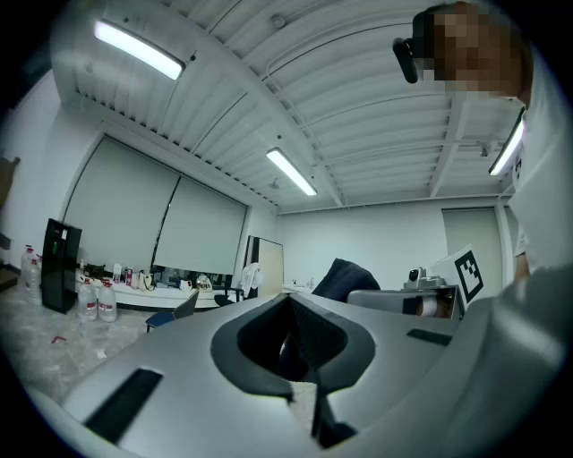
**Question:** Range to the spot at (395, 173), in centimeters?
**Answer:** 193.8

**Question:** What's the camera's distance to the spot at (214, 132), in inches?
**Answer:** 67.2

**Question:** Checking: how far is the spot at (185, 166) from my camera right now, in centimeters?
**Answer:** 214.3

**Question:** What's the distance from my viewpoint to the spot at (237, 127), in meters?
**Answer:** 1.615

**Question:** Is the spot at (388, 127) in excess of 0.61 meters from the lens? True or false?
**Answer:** True

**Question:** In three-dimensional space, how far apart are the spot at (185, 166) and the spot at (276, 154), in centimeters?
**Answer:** 194.8

